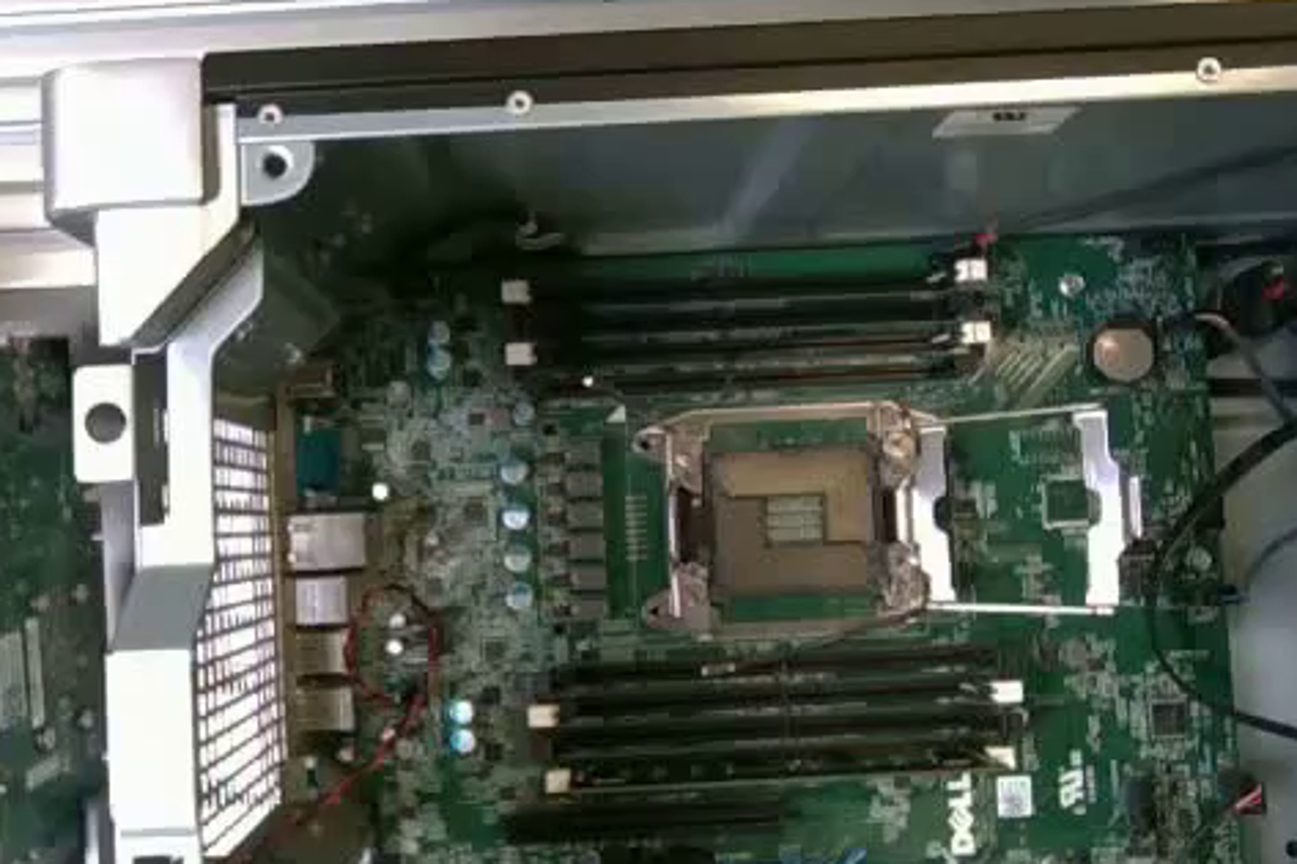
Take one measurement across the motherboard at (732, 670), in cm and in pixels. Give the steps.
Real size ≈ 27.7 cm
Opposite edges: (302, 683), (1149, 659)
Apparent size = √((1149 - 302)² + (683 - 659)²) = 847 px
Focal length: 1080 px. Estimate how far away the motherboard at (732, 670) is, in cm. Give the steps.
Depth = focal length × real size / apparent size = 1080 × 27.7 / 847 = 35.3 cm
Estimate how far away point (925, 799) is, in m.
0.353
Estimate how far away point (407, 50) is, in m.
0.214
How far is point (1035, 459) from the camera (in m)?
0.358
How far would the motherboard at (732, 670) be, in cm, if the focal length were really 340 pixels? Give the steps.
Depth = focal length × real size / apparent size = 340 × 27.7 / 847 = 11.1 cm
